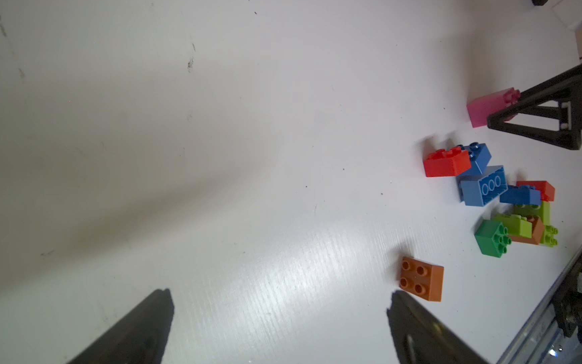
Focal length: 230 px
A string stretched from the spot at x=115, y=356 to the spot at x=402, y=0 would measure 14 inches.
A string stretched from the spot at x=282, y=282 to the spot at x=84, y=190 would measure 6 inches.
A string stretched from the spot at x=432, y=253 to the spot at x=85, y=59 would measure 14 inches.
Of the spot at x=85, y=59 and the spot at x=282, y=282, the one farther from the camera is the spot at x=282, y=282.
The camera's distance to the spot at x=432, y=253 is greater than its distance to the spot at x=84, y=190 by 6 inches.
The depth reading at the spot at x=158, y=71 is 6 inches.
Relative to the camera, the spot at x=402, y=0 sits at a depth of 10 inches.
